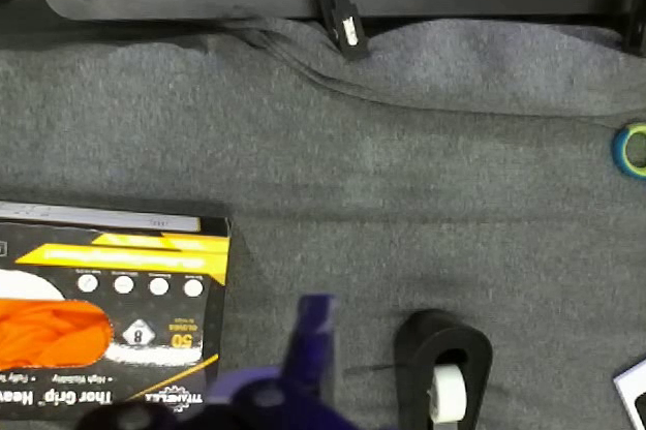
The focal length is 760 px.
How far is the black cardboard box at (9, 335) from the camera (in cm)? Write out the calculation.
True size ≈ 13.7 cm
Edges: (9, 419), (10, 203)
Size in the image = √((10 - 9)² + (419 - 203)²) = 216 px
Depth = focal length · true size / size in the image = 760 · 13.7 / 216 = 48.2 cm
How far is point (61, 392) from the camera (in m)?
0.487
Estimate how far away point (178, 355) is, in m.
0.502
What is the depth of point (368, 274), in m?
0.585
